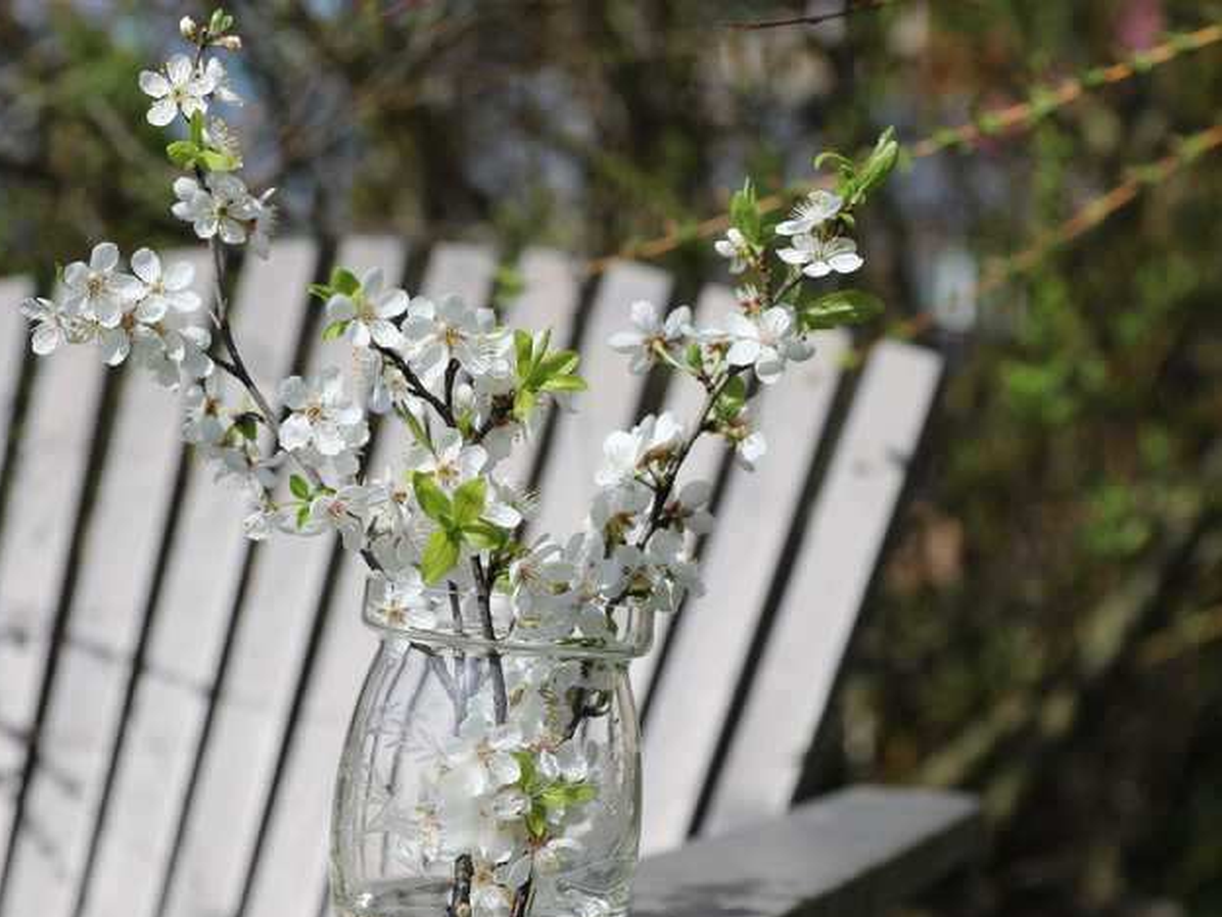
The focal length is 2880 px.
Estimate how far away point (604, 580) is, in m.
0.898
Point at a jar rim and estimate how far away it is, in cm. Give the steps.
Location: (502, 624)
Edge pixels: (361, 612), (647, 643)
Size in pixels = sqrt((647 - 361)**2 + (643 - 612)**2) = 288 px
Physical size ~ 9.2 cm
Distance from the camera = focal length * physical size / size in pixels = 2880 * 9.2 / 288 = 92.0 cm
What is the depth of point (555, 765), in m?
0.893
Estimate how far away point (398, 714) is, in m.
0.932
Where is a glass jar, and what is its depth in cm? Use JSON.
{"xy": [488, 794], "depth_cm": 88.3}
